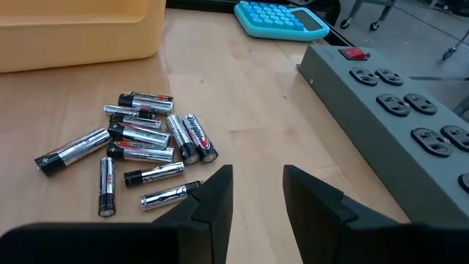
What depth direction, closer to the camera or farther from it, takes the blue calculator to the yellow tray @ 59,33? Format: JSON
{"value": "closer"}
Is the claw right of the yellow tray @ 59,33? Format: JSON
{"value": true}
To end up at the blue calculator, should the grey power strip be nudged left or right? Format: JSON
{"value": "left"}
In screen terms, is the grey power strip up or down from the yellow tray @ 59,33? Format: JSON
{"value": "down"}
